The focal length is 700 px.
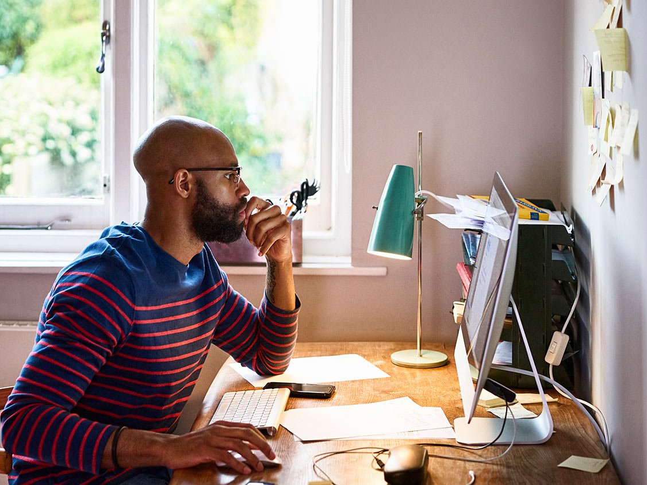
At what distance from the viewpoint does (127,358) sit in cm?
134

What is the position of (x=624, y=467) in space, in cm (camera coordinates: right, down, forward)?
(48, 36, 115)

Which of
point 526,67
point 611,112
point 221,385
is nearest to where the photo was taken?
point 611,112

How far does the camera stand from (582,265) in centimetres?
160

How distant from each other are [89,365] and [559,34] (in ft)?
5.17

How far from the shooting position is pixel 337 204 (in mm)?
2270

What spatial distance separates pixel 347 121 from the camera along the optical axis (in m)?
2.21

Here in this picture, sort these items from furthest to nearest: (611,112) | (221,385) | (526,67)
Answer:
(526,67) > (221,385) > (611,112)

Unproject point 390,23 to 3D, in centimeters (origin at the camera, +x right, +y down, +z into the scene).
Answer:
(19, -64, 205)

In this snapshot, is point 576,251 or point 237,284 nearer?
point 576,251

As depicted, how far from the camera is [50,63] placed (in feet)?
7.69

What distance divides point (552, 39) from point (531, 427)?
1199mm

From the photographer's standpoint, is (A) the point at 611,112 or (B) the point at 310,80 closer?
(A) the point at 611,112

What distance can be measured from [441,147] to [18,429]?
1.39 meters

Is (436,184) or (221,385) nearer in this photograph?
(221,385)

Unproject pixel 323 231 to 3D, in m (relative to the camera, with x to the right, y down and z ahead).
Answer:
(0.00, -0.04, 2.32)

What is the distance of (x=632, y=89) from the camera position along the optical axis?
3.64ft

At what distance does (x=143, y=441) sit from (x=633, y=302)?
0.80 meters

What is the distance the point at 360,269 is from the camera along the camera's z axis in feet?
6.79

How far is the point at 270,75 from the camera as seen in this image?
234 centimetres

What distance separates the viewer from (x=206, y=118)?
2343mm

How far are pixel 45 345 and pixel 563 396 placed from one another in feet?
3.42

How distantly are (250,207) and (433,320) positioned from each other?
75cm
